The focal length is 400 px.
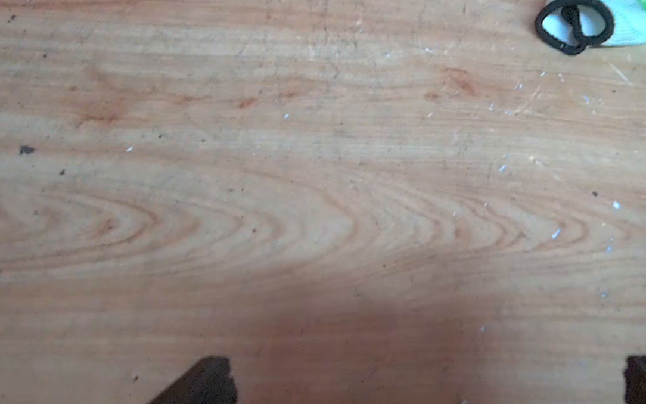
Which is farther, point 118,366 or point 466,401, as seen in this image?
point 118,366

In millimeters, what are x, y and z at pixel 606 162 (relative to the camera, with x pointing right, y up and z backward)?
(138, 17, -169)

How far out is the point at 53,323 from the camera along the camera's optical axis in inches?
7.29

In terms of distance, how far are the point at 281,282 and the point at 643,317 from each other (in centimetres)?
14.4

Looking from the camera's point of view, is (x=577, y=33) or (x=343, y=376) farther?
(x=577, y=33)

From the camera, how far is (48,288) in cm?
19.3

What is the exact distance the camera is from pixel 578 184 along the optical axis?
16.7cm

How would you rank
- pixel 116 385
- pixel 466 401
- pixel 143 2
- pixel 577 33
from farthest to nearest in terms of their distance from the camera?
pixel 143 2
pixel 577 33
pixel 116 385
pixel 466 401

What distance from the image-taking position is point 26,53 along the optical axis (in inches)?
10.62

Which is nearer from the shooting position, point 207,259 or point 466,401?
point 466,401

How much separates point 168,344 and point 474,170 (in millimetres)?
140

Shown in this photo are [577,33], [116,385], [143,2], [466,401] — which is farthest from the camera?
[143,2]

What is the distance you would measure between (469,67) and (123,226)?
0.184 metres

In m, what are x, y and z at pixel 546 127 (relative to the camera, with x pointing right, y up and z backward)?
(0.115, 0.036, -0.184)

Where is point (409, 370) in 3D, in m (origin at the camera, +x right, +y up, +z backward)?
(0.033, -0.057, -0.150)

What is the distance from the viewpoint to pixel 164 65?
247 mm

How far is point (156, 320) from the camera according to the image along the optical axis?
6.99 inches

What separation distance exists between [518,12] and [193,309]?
233 mm

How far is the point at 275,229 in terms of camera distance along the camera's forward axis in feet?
0.610

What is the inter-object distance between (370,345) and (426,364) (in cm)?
2.2

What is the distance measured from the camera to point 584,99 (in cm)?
18.7

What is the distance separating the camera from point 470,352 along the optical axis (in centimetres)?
14.8

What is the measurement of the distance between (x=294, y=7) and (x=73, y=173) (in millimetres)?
145
